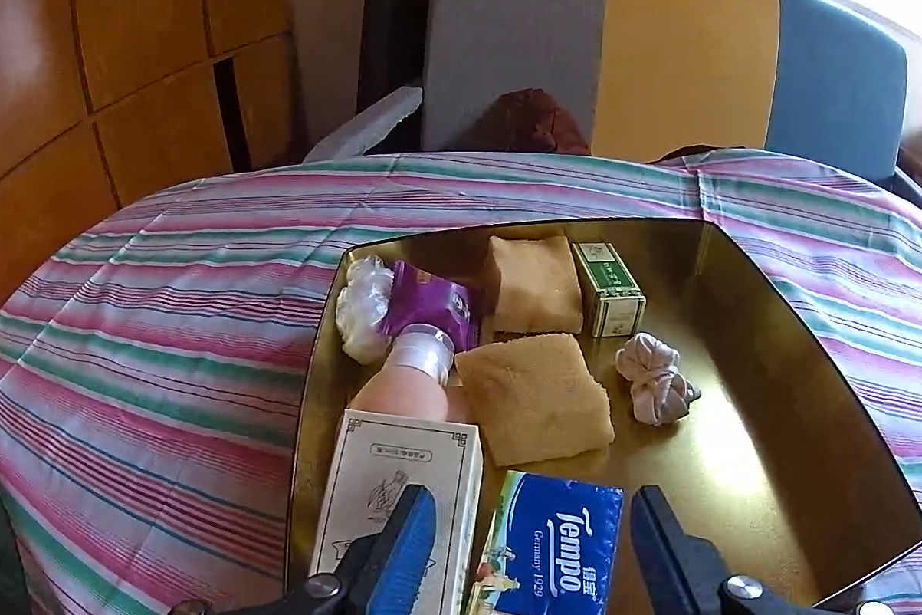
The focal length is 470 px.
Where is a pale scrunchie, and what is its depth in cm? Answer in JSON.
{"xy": [654, 380], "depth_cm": 24.9}
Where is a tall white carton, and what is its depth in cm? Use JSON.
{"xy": [450, 524], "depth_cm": 14.7}
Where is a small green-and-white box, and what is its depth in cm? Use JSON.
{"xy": [611, 291], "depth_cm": 28.9}
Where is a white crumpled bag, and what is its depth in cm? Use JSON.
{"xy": [360, 309], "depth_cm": 27.0}
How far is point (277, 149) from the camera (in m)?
1.07
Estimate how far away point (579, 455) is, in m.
0.25
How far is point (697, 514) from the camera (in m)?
0.23
